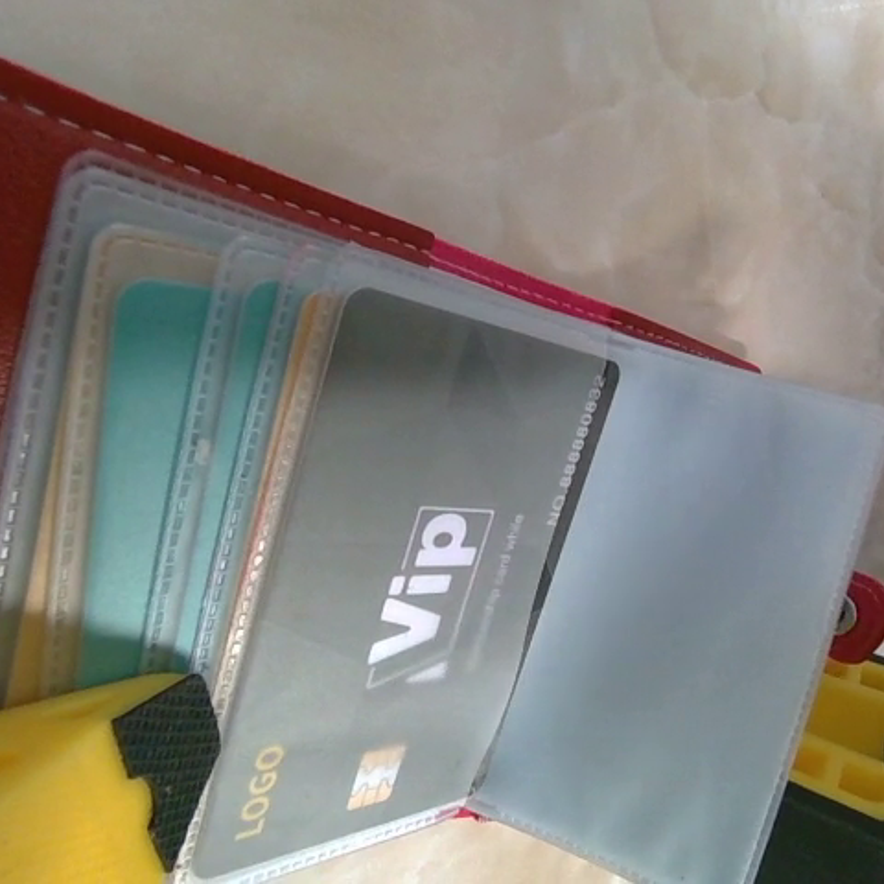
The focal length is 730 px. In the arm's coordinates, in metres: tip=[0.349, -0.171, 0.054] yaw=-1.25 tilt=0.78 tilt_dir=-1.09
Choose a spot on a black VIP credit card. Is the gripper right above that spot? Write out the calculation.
Black VIP credit card: pixel (424, 590)
Spot straight below the gripper: (421, 624)
Error right in the picture ≈ 0.000 m
Error up in the picture ≈ 0.006 m
Picture right, in the arm's axes = (cos(yaw), sin(yaw)) = (cos(-1.25), sin(-1.25)) = (0.315, -0.949)
Picture up, in the arm's axes = (-sin(yaw), cos(yaw)) = (0.949, 0.315)
Move = error right * picture right + error up * picture up = 0.000 * (0.315, -0.949) + 0.006 * (0.949, 0.315) = (0.006, 0.002) m
Target = tip + move = (0.349, -0.171) + (0.006, 0.002) = (0.355, -0.169) m
Distance to move = sqrt(0.006^2 + 0.002^2) = 0.006 m
Lined up (within 0.02 m)? 0.006 < 0.02, so yes
